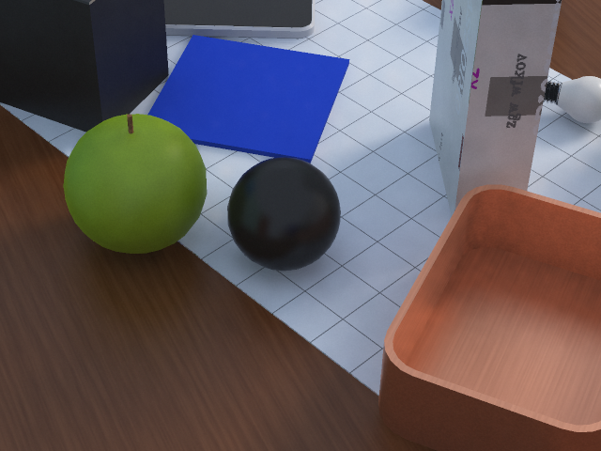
Q: Estimate the depth separation of the tile at (x=251, y=97) relative to the ball at (x=284, y=213). I need it in metres.
A: 0.143
Q: how far away is the bulb at (x=577, y=98) from the tile at (x=251, y=97)
I need it in metres.
A: 0.190
Q: Does the camera see the spot at (x=476, y=238) from a shorter distance than the spot at (x=250, y=0)?
A: yes
Q: Is the bulb at (x=577, y=98) more distant from the camera than 0.3 m?
A: yes
Q: What's the distance between the spot at (x=250, y=0) and the ball at (x=284, y=213)? I need it in metres.
A: 0.255
Q: which one closer to camera, the spot at (x=505, y=371) or the spot at (x=171, y=75)?
A: spot at (x=505, y=371)
Q: Is distance camera to the spot at (x=72, y=76) smaller than 1 m?
A: yes
